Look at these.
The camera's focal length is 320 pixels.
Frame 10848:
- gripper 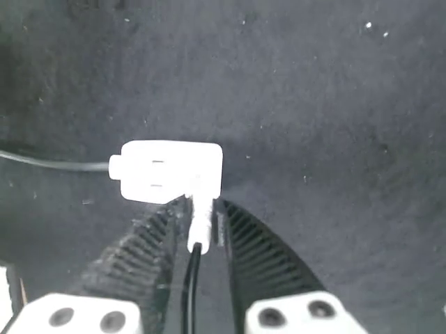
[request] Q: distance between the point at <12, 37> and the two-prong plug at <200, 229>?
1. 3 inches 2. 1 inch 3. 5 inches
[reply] 3.
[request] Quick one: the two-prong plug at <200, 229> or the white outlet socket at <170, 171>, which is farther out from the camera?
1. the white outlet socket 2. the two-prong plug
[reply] 1.
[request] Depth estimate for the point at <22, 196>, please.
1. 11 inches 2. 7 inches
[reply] 2.
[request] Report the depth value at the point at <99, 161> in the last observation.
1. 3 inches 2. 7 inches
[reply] 2.
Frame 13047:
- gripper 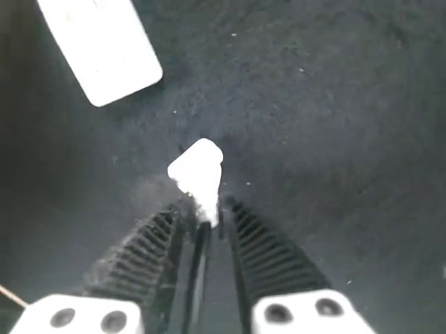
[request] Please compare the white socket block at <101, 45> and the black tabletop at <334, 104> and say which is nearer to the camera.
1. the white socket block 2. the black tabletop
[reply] 1.
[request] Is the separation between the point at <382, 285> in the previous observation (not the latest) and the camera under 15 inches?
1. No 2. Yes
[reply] 2.
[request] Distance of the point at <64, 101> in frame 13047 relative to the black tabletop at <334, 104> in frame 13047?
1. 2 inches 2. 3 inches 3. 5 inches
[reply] 3.
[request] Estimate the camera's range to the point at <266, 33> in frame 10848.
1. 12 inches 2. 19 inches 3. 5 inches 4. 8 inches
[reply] 3.
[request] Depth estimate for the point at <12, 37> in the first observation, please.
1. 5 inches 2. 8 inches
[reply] 1.
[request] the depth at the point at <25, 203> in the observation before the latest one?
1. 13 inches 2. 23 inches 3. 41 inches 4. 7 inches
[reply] 4.
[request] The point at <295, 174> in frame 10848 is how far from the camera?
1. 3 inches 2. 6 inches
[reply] 2.
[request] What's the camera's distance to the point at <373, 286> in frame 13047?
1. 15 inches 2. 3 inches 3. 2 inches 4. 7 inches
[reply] 4.
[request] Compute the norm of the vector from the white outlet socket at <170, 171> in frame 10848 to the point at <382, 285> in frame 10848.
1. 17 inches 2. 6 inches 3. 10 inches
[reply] 2.
